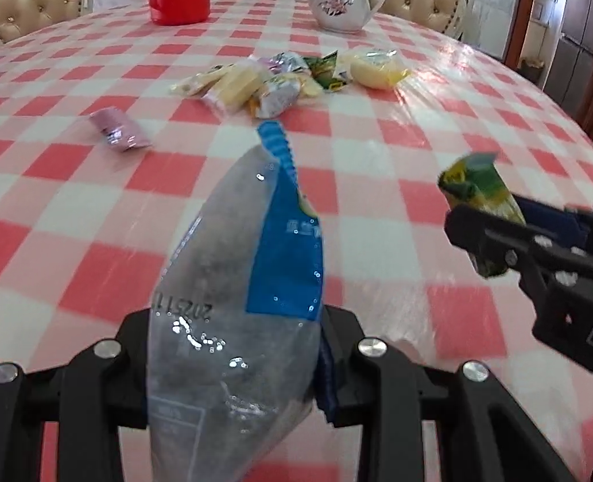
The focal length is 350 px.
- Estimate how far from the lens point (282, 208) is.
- 8.2 centimetres
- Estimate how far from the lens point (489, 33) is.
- 162.6 centimetres
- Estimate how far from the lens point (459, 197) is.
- 14.4 centimetres
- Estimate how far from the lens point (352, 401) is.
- 7.3 centimetres
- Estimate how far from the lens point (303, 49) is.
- 54.1 centimetres
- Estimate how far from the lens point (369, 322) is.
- 20.1 centimetres
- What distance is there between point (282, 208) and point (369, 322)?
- 13.9 centimetres
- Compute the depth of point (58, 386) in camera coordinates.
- 6.6 centimetres
